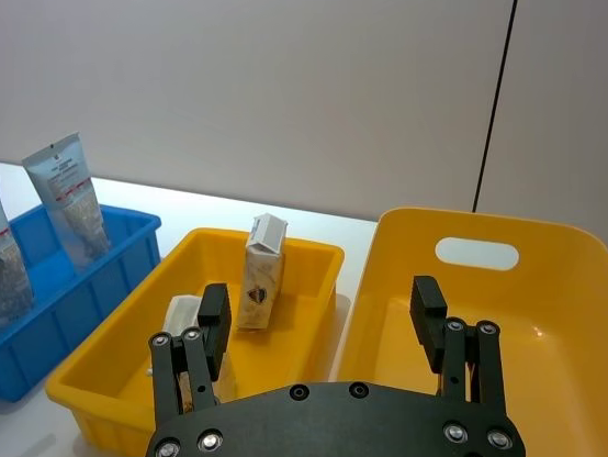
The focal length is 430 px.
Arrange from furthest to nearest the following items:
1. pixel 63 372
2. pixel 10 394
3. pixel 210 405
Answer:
pixel 10 394 > pixel 63 372 > pixel 210 405

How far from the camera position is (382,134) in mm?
592

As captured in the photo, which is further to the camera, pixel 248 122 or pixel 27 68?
pixel 27 68

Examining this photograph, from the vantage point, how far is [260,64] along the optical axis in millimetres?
595

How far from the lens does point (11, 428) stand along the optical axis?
0.360m

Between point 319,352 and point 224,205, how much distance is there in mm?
349

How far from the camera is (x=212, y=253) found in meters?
0.501

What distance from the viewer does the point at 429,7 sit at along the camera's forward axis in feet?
1.621

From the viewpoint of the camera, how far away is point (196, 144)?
0.695m

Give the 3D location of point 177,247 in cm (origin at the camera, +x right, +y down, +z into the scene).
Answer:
(-13.7, 2.1, 46.6)

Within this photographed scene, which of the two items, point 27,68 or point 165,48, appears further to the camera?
point 27,68

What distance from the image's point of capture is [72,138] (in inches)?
18.26

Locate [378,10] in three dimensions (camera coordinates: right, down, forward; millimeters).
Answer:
(89, -262, 515)

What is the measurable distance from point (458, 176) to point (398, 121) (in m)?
0.111

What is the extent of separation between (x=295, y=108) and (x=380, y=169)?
0.149 meters

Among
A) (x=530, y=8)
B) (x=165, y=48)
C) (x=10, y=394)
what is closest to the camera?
(x=10, y=394)

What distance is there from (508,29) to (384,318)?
35.1 cm

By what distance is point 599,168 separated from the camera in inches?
20.43

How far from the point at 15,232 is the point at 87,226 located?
12.1cm

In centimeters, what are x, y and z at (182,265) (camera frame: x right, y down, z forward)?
(-13.1, 4.0, 46.6)

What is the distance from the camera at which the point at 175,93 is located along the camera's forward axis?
0.660 meters

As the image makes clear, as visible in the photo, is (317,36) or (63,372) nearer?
(63,372)

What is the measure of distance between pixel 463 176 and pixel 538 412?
31.7 centimetres
